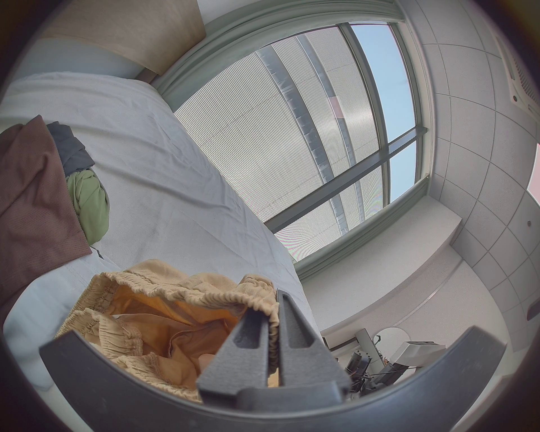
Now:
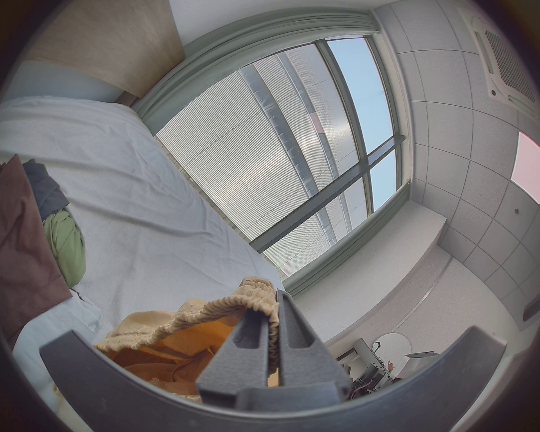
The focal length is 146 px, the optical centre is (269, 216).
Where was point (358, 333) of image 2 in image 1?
[362, 323]
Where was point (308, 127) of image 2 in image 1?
[327, 112]
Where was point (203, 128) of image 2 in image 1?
[223, 107]
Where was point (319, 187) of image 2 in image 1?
[335, 174]
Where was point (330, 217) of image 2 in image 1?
[343, 205]
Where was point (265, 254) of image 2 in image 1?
[276, 236]
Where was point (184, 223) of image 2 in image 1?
[204, 196]
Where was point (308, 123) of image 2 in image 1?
[328, 108]
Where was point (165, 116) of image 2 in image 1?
[185, 95]
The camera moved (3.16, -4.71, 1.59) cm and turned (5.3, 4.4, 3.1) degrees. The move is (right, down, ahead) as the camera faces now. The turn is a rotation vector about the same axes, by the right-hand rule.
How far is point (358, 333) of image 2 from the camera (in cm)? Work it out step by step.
Same point in image 1: (362, 323)
Lens distortion: too large to triangulate
Depth ~ 173.8 cm
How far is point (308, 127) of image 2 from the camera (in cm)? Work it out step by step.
Same point in image 1: (327, 112)
Lens distortion: too large to triangulate
Depth ~ 119.0 cm
